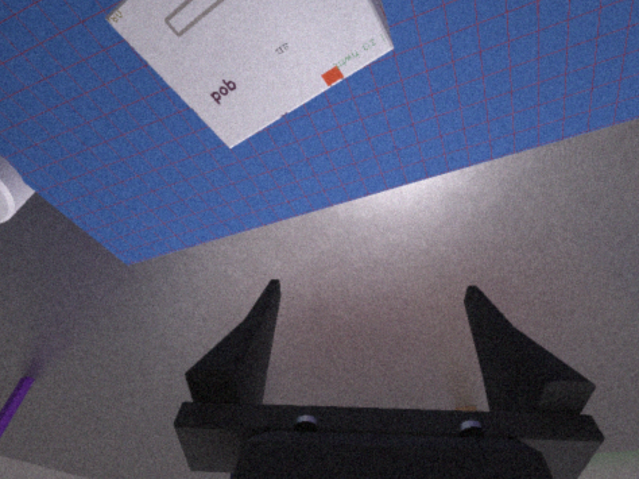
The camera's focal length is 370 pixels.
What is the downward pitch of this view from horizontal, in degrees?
43
